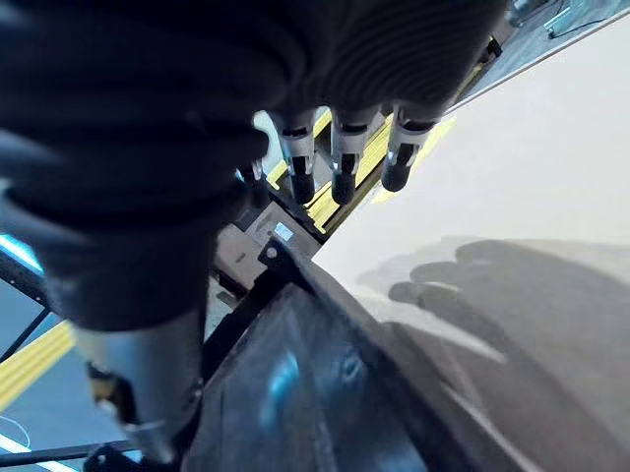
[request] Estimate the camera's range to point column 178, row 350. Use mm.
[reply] It's 72mm away.
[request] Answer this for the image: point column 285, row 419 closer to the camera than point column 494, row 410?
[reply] Nope
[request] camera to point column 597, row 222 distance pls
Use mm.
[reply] Somewhere near 91mm.
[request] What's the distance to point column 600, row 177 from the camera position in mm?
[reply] Roughly 102mm.
